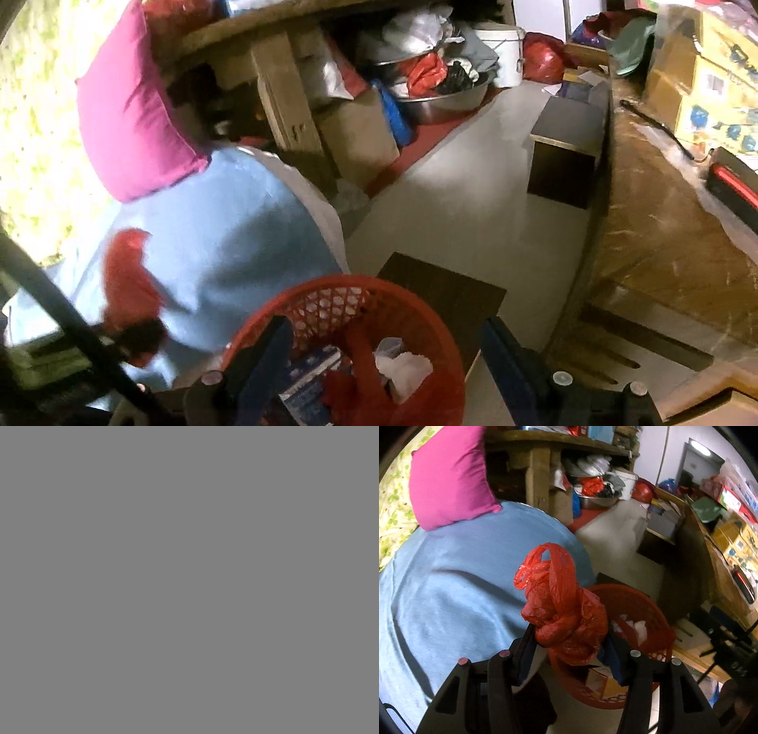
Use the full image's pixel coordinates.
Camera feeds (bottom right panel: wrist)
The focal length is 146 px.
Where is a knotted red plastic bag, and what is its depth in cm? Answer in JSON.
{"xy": [563, 613], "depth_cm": 9.4}
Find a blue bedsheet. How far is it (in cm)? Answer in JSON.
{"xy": [450, 592], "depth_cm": 18.4}
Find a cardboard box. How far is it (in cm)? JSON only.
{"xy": [598, 681], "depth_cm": 19.9}
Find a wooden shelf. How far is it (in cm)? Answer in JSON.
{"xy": [540, 473], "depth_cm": 43.2}
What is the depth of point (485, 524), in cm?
28.9
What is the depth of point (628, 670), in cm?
6.6
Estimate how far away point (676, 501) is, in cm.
120.2
